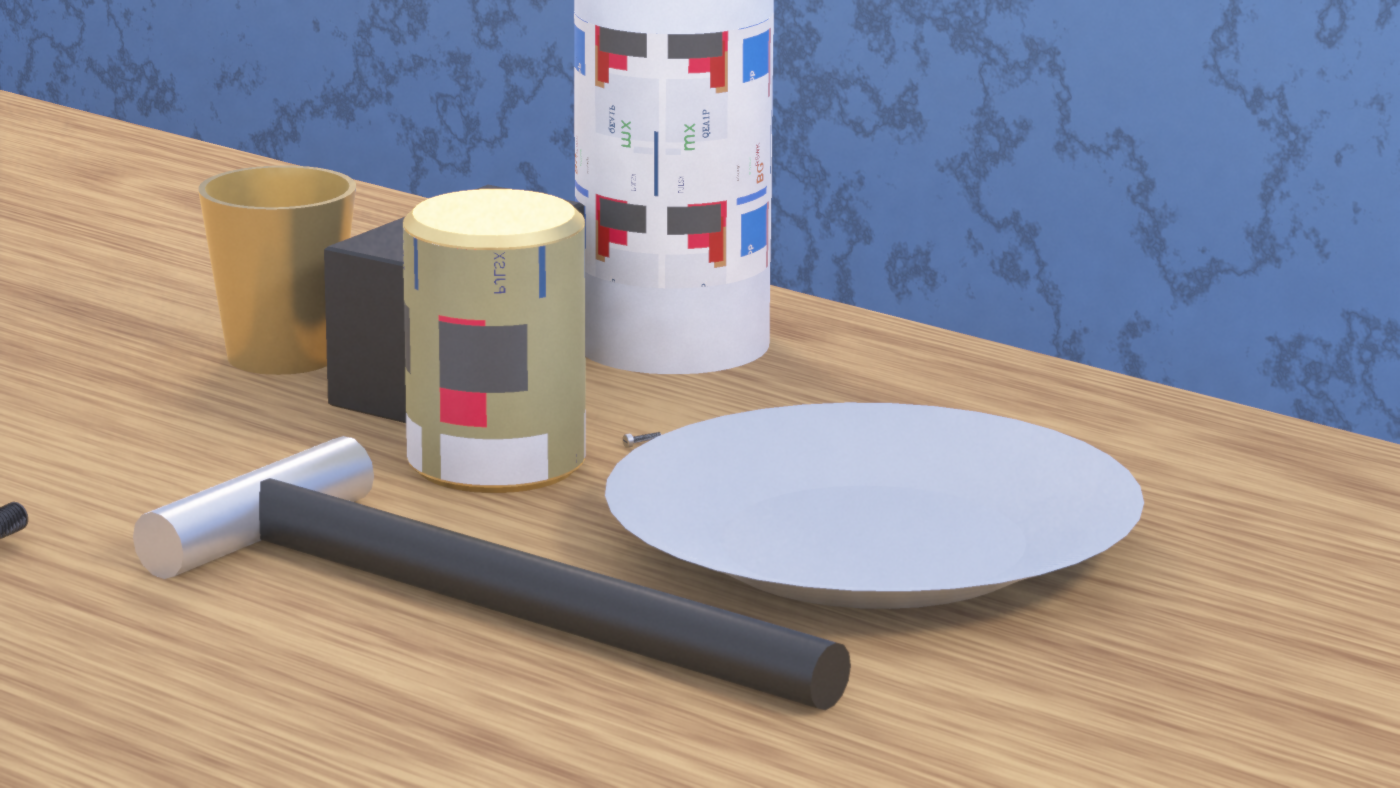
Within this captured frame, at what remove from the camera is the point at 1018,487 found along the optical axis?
64.58 inches

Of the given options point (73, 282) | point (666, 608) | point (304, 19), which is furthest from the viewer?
point (304, 19)

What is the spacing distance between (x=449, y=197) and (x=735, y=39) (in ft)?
0.542

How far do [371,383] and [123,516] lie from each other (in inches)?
6.01

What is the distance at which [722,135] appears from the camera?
1772mm

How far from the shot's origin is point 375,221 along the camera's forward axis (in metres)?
2.022

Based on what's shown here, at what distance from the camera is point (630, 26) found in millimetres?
1754

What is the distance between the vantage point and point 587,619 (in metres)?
1.494

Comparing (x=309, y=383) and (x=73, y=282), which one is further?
(x=73, y=282)

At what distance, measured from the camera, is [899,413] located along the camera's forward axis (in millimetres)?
1687

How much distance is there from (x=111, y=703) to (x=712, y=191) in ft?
1.439

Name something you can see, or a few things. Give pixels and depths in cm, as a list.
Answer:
- cup (274, 261): 177.3 cm
- plate (874, 501): 164.0 cm

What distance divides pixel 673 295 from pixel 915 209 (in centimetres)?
31.3

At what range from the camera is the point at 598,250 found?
1798mm

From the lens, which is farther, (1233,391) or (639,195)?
(1233,391)

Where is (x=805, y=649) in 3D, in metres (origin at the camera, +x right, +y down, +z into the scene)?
(0.037, 0.091, 1.442)

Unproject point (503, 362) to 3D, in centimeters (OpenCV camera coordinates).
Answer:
(-7.9, -1.3, 163.6)

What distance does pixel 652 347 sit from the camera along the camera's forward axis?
5.901ft
